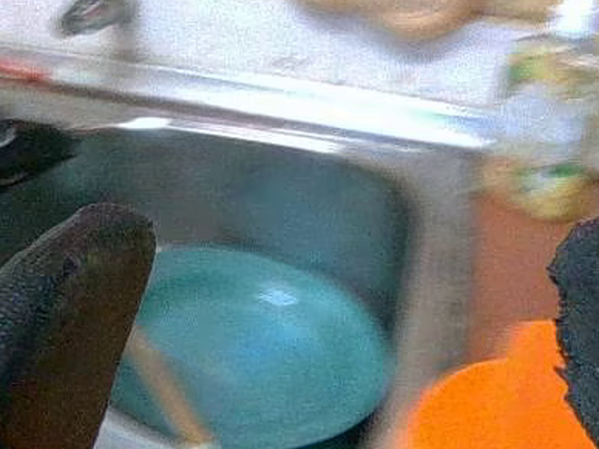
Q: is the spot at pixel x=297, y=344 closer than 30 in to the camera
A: Yep.
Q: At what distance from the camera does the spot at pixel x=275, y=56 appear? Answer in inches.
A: 23.6
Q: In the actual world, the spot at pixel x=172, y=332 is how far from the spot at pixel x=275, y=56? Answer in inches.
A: 11.0
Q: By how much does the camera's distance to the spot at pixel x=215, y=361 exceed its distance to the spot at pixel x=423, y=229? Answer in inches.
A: 2.7
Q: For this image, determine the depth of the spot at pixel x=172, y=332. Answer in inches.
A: 20.1
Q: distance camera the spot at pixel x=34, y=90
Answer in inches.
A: 24.7
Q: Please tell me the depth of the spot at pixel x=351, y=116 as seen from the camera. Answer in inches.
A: 22.3
